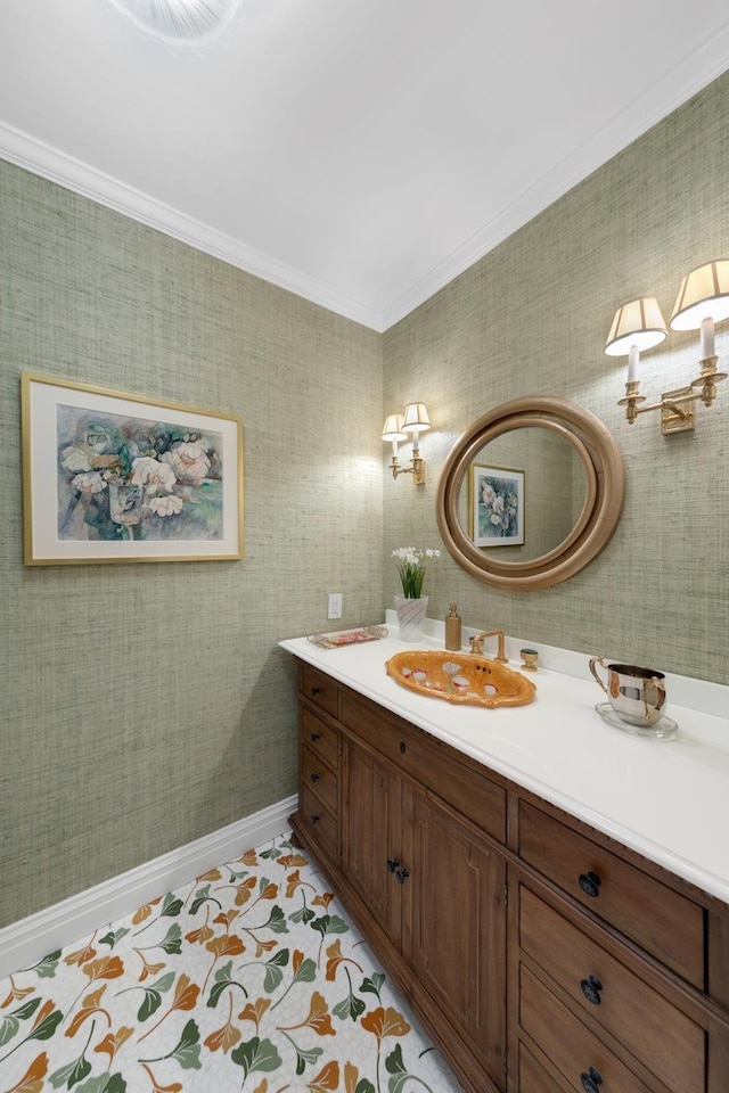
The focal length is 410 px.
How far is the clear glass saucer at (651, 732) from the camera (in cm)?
102.1
